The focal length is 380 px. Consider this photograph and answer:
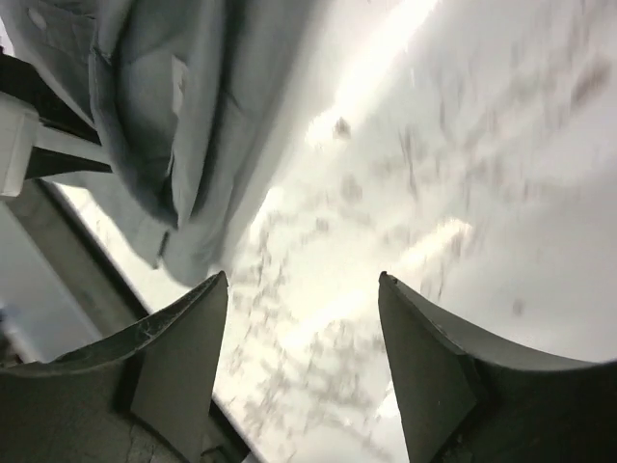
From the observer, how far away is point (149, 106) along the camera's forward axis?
0.236 meters

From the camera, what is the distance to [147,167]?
0.247 metres

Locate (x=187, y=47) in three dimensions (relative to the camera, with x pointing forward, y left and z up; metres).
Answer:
(0.211, 0.067, 0.104)

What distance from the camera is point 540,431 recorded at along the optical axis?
0.173ft

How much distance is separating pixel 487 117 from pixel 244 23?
0.428 ft

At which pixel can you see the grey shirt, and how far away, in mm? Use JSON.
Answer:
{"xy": [164, 116], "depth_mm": 235}

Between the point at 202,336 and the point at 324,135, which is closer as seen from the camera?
the point at 202,336

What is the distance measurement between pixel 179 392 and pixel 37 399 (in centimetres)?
5.0

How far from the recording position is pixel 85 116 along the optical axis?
23.5 centimetres

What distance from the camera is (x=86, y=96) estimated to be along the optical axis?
0.777ft

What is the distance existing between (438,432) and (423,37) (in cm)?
14.4

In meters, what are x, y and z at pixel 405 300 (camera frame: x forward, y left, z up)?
(0.113, -0.030, -0.020)

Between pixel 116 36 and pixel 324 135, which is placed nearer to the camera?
pixel 324 135

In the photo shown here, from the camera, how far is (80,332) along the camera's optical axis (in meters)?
0.531

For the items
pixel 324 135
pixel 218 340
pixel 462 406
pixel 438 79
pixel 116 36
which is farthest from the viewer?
pixel 116 36

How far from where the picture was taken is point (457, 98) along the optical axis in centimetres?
15.5

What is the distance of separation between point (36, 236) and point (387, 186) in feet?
1.641

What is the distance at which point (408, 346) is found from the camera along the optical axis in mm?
108
